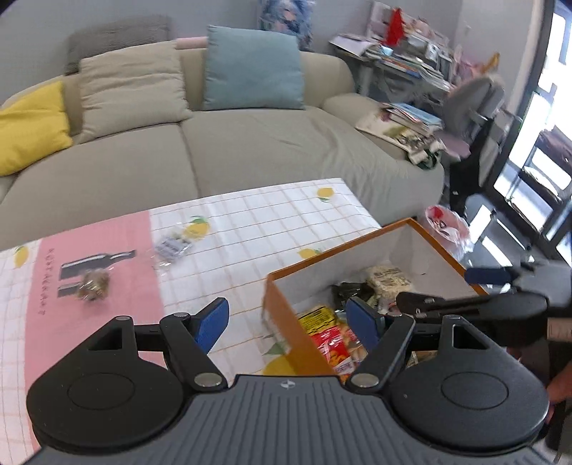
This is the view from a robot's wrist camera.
Q1. Give the 3D distance separating the surface at x=372, y=234 and the surface at x=104, y=297.
A1. ~45.4 centimetres

Q2. Point to the small blue-grey packet.
A2. x=172, y=247

Q3. Along the viewing direction, how far away is the surface at x=320, y=57?
A3. ~119.1 centimetres

Q4. Point to the beige sofa.
A4. x=222, y=143

